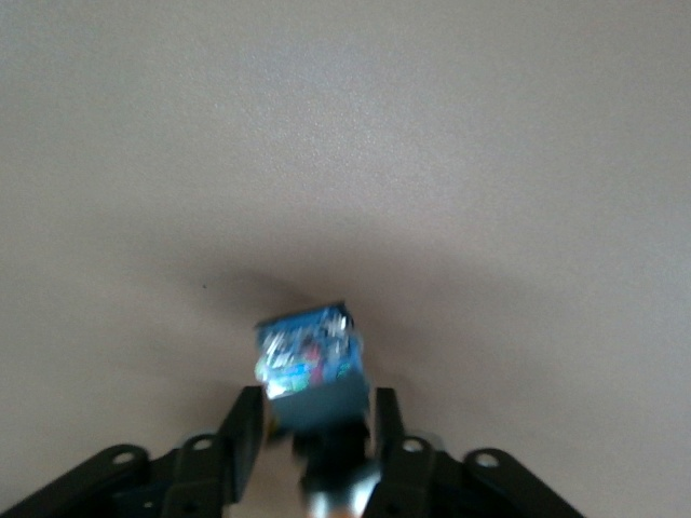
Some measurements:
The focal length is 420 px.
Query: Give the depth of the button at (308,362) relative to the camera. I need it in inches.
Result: That's 5 inches.
